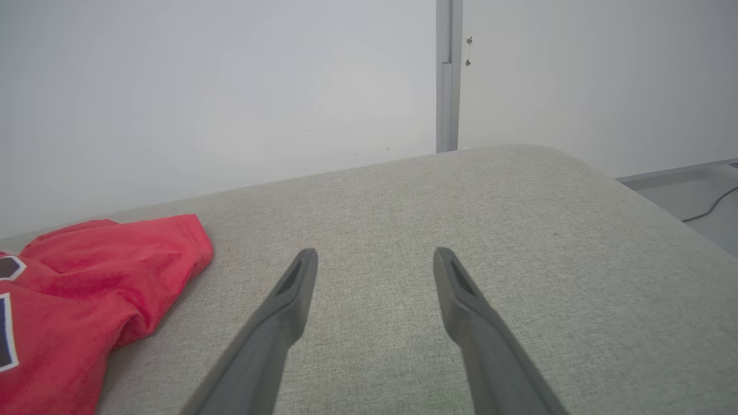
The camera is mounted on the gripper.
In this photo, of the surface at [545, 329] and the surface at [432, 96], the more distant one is the surface at [432, 96].
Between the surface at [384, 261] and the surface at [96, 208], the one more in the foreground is the surface at [384, 261].
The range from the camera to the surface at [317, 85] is 50.6 centimetres.
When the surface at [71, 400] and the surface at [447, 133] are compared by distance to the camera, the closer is the surface at [71, 400].
